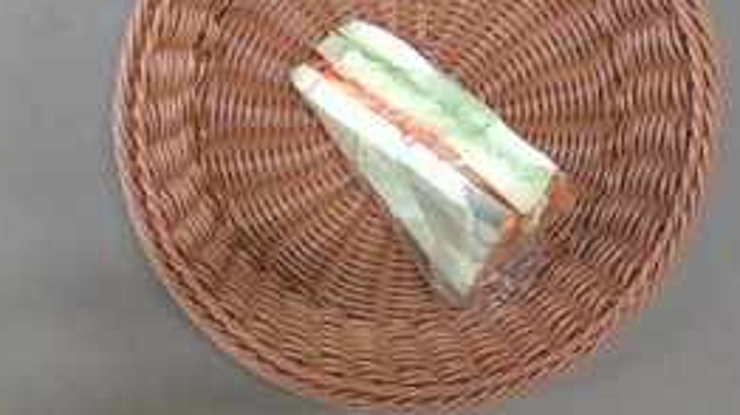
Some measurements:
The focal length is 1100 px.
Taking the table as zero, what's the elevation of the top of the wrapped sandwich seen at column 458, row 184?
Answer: 13.6 centimetres.
